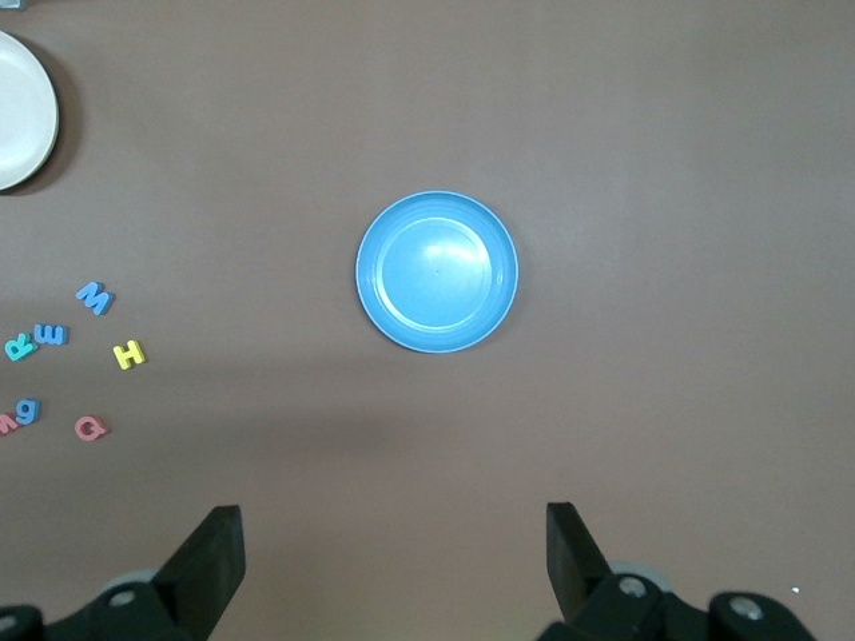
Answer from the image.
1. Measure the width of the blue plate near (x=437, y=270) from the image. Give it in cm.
~19.8 cm
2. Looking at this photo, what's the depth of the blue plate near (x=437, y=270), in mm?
~650 mm
